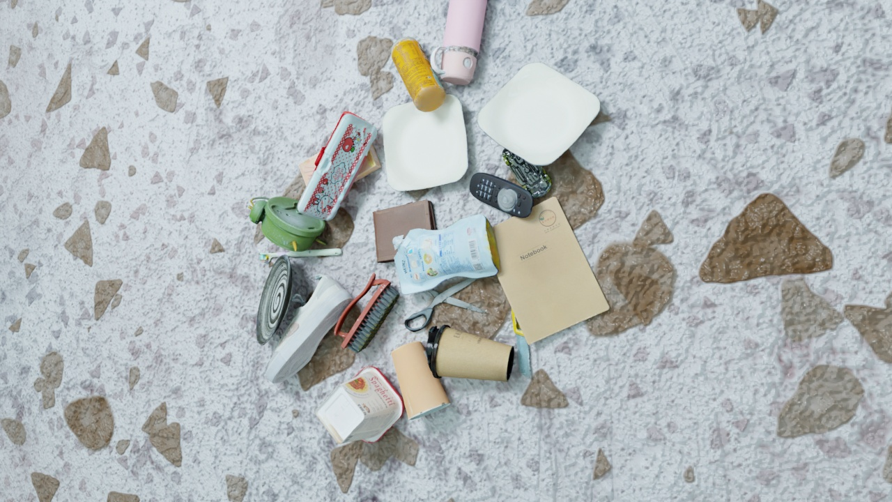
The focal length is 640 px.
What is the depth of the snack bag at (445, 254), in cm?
110.4
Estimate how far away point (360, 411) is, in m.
1.082
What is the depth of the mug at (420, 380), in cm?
112.6
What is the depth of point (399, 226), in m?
1.155
